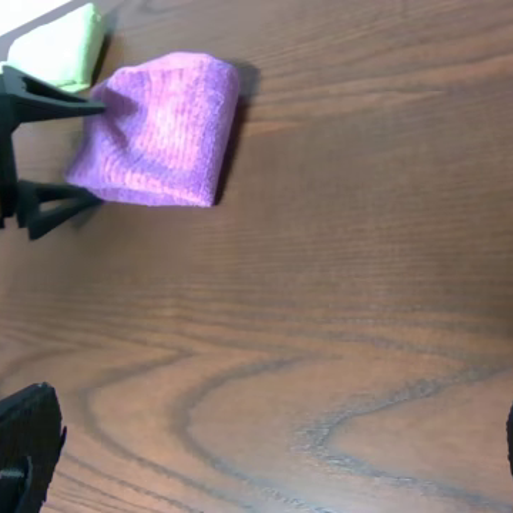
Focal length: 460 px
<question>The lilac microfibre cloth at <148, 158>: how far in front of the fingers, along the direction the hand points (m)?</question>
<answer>Close to 0.295 m.</answer>
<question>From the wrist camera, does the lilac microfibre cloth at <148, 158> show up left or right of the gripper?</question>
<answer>Left for the lilac microfibre cloth at <148, 158>.</answer>
